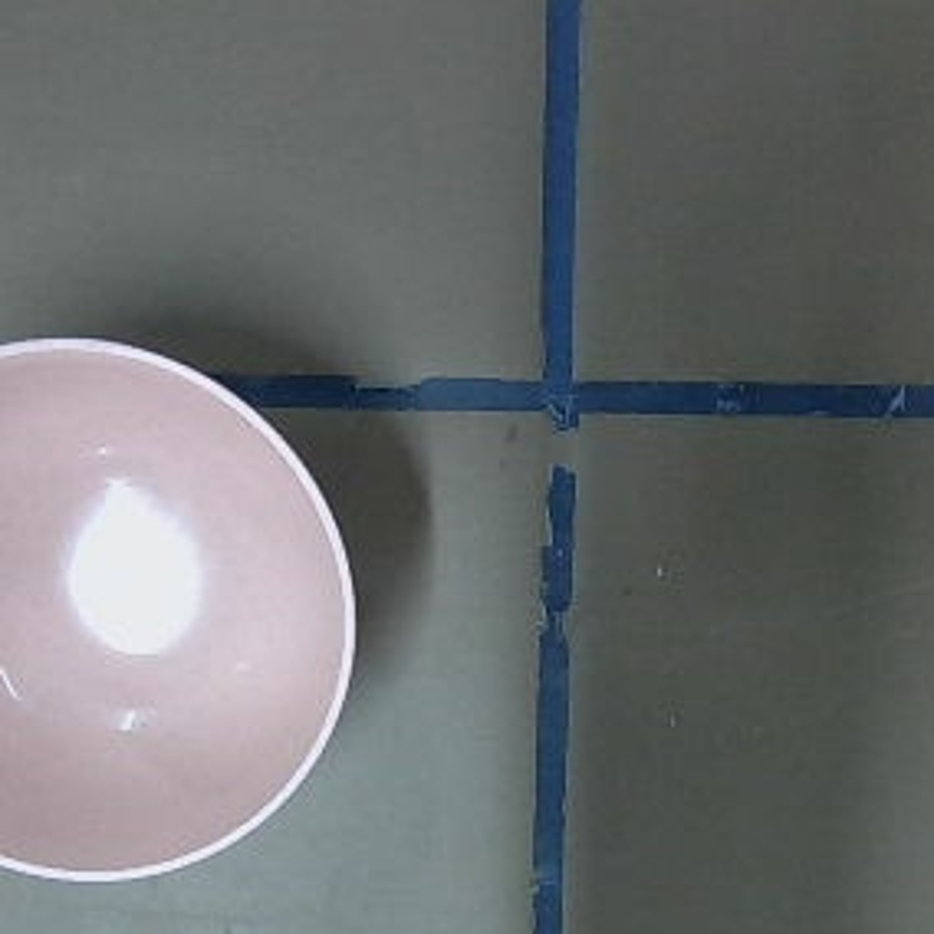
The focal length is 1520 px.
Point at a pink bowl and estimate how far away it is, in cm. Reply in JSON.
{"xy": [83, 606], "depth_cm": 47.9}
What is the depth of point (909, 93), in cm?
45.5
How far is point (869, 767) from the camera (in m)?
0.49
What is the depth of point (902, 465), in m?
0.48
